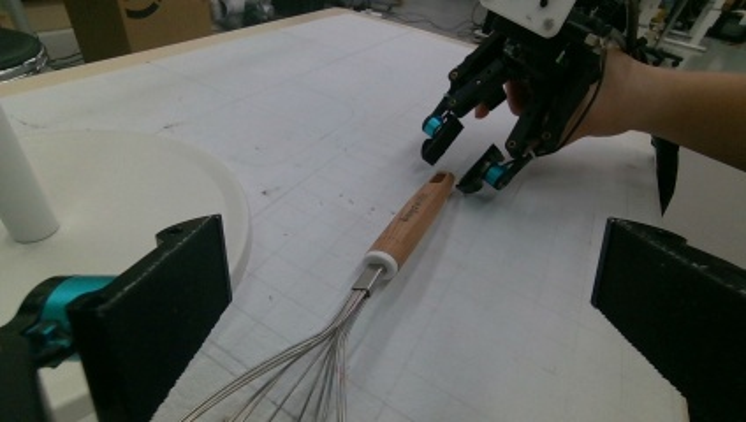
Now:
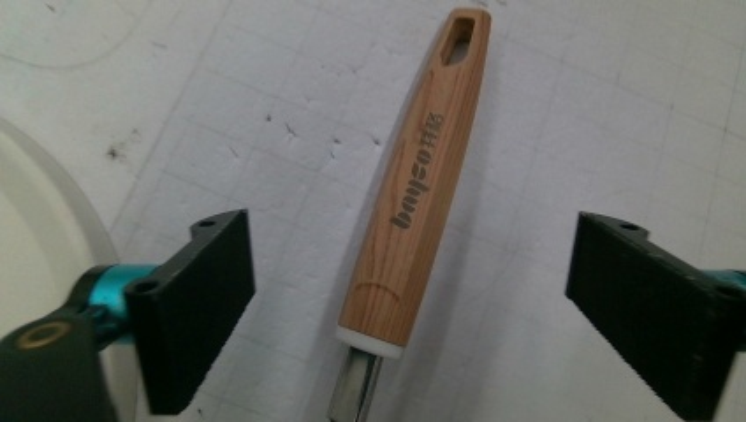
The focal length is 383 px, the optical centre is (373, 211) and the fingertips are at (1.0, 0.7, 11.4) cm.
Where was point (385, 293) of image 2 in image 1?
[393, 239]
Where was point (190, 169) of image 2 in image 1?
[299, 204]
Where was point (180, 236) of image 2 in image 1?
[285, 226]
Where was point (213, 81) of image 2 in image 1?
[319, 179]
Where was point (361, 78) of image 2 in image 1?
[388, 190]
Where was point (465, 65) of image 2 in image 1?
[441, 184]
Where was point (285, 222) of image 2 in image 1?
[340, 232]
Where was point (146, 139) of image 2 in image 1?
[281, 191]
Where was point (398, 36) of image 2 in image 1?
[409, 180]
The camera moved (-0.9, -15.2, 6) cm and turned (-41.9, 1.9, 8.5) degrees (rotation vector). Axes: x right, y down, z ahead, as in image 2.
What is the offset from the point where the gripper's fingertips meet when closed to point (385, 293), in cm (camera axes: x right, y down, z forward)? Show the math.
Match in image 1: (393, 239)
Lens distortion: small
Without the rotation = (393, 239) rotated by (41.9, -1.9, -8.5) degrees = (363, -87)
Parallax in y = -87 - 293 = -380 px
Pixels from centre = -87 - 211 = -298 px
Depth = (focal length * move down - pixels from centre * move ahead) / parallax = (383 * (-15.2) - (-298) * 6) / (-380) = (-5821.6 - (-1788)) / (-380) = -4033.6 / (-380) = 10.6 cm
Right of the camera = (x - centre x) * depth / focal length = (385 - 373) * 10.6 / 383 = 0.3 cm
Down from the camera = (y - centre y) * depth / focal length = (293 - 211) * 10.6 / 383 = 2.3 cm
From the fingertips = (right, down, depth) - fingertips = (0.3, 2.3, 10.6) - (1.0, 0.7, 11.4) = (-0.7, 1.6, -0.8) cm
Between the fingers? maybe
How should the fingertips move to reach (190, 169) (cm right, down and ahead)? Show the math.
Match in image 1: (299, 204)
Lens distortion: small
Without the rotation = (299, 204) rotated by (41.9, -1.9, -8.5) degrees = (230, -126)
Parallax in y = -126 - 169 = -295 px
Pixels from centre = -126 - 211 = -337 px
Depth = (focal length * move down - pixels from centre * move ahead) / parallax = (383 * (-15.2) - (-337) * 6) / (-295) = (-5821.6 - (-2022)) / (-295) = -3799.6 / (-295) = 12.9 cm
Right of the camera = (x - centre x) * depth / focal length = (190 - 373) * 12.9 / 383 = -6.2 cm
Down from the camera = (y - centre y) * depth / focal length = (169 - 211) * 12.9 / 383 = -1.4 cm
From the fingertips = (right, down, depth) - fingertips = (-6.2, -1.4, 12.9) - (1.0, 0.7, 11.4) = (-7.2, -2.1, 1.5) cm
Between the fingers? no
